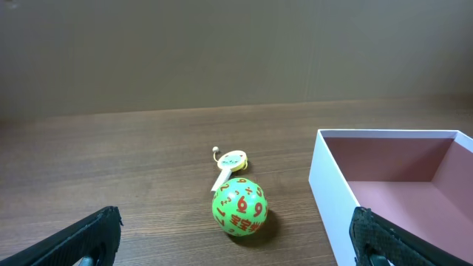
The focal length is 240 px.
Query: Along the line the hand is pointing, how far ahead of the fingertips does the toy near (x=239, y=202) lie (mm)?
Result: 127
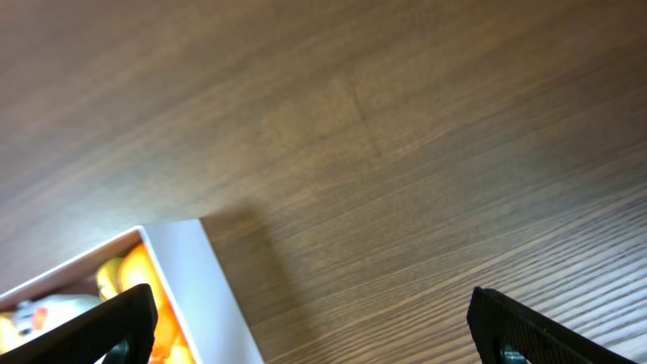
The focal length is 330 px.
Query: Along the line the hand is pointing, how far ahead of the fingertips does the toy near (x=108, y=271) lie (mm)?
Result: 157
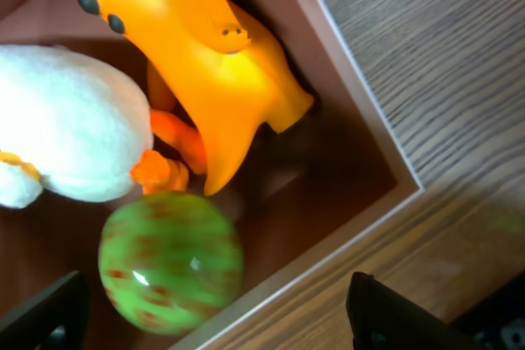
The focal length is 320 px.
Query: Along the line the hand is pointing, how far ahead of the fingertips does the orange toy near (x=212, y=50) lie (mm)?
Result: 73
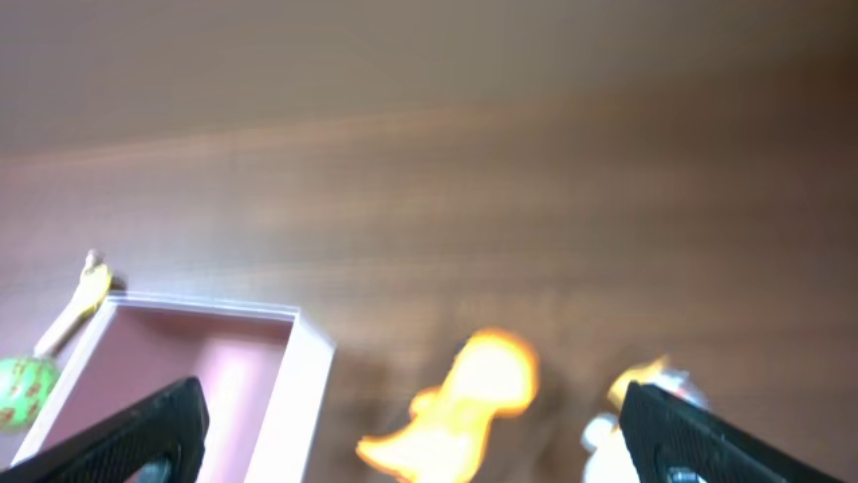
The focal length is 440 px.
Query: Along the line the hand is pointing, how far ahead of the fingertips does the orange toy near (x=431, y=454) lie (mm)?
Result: 150
